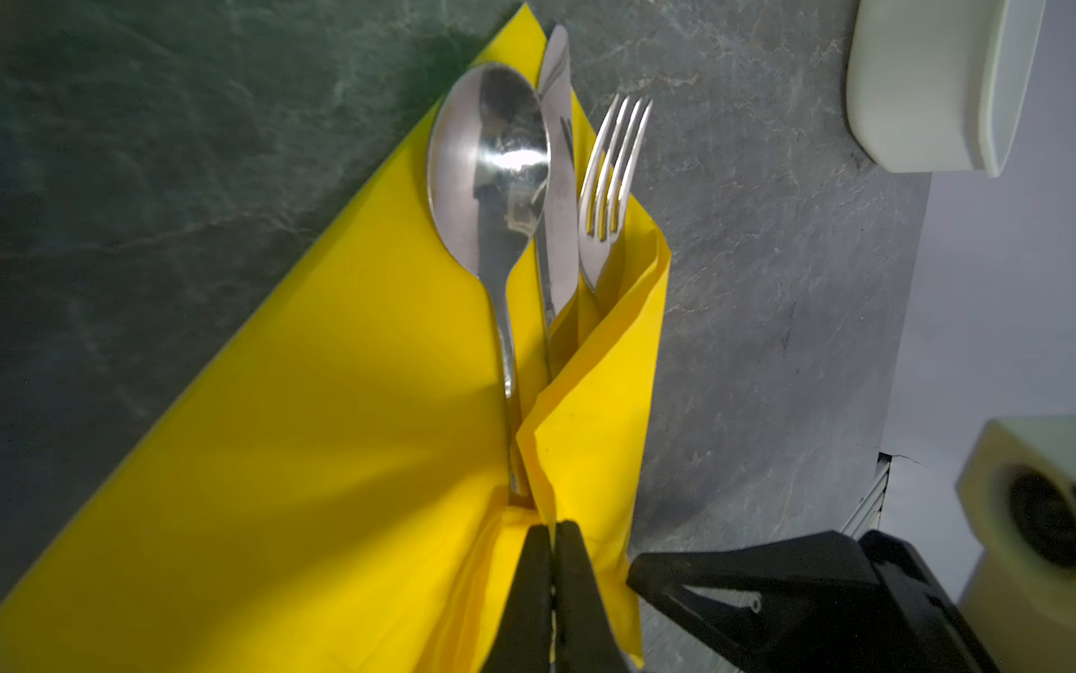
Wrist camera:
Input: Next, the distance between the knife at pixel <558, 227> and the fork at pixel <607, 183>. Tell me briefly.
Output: Somewhere around 0.027m.
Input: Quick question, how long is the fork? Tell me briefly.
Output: close to 0.062m
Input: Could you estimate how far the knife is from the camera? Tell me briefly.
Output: About 0.117m from the camera.
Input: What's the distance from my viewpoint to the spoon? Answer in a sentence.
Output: That's 0.091m.
